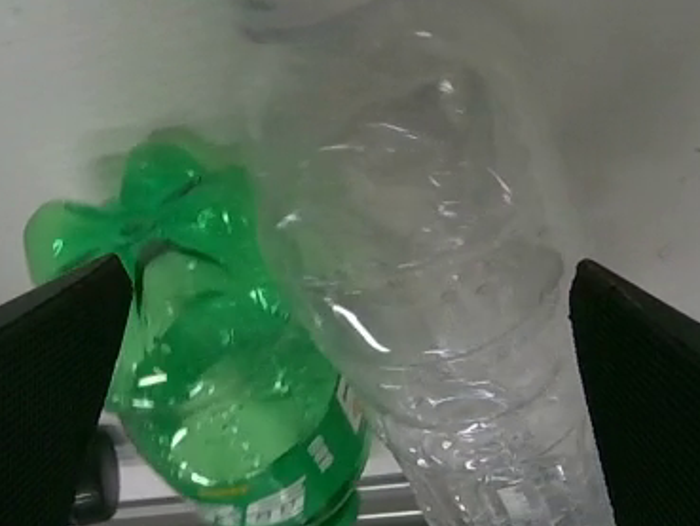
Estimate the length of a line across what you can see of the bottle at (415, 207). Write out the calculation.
Actual span ≈ 7.5 cm
Edge pixels: (264, 247), (558, 170)
Span in pixels = √((558 - 264)² + (247 - 170)²) = 304 px
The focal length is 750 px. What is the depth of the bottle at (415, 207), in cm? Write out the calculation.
Depth = focal length × actual span / span in pixels = 750 × 7.5 / 304 = 18.5 cm
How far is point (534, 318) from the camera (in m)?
0.185
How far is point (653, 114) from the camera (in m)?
0.174
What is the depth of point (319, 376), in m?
0.192
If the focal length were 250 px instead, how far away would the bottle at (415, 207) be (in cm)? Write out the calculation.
Depth = focal length × actual span / span in pixels = 250 × 7.5 / 304 = 6.2 cm
